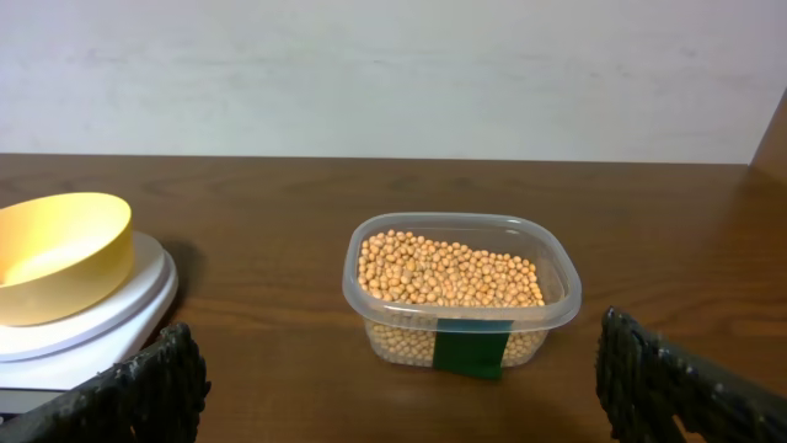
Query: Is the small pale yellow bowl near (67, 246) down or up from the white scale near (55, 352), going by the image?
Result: Up
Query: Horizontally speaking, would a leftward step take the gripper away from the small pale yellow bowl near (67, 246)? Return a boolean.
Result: False
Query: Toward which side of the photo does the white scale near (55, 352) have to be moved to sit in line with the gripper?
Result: Right
